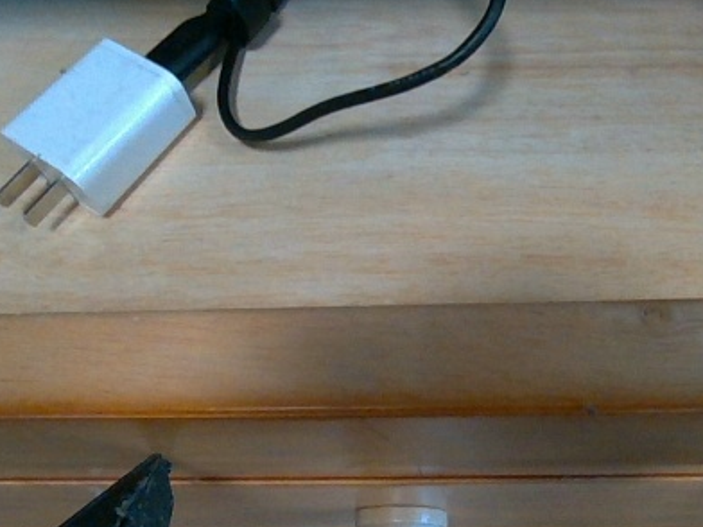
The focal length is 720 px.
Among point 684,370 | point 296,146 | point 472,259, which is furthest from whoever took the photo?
point 296,146

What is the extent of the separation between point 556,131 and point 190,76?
11.4 cm

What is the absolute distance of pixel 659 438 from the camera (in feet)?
0.29

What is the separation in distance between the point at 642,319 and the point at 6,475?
0.10 metres

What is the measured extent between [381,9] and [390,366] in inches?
7.35

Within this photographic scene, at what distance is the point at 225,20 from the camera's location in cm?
22.9

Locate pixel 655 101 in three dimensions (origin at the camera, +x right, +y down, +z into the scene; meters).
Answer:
(0.095, -0.051, 0.221)

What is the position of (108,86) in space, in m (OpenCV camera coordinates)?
(-0.069, -0.050, 0.212)

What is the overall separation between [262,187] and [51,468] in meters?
0.12

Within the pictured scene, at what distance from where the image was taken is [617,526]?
143 mm

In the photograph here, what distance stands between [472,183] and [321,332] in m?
0.14

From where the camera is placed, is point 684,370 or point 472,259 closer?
point 684,370

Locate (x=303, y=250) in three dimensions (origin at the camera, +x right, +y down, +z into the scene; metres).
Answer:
(-0.013, -0.004, 0.204)

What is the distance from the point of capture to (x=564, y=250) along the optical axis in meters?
0.20

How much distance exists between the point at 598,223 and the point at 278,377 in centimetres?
14.4

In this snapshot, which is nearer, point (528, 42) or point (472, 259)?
point (472, 259)

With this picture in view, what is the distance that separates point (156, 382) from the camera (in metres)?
0.09

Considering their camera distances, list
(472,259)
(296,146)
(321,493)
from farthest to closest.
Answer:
(296,146)
(472,259)
(321,493)

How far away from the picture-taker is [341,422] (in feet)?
0.28

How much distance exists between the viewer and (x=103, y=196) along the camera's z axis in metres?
0.21

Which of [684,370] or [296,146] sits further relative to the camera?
[296,146]

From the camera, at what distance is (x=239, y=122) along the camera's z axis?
227mm

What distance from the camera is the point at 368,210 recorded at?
209mm
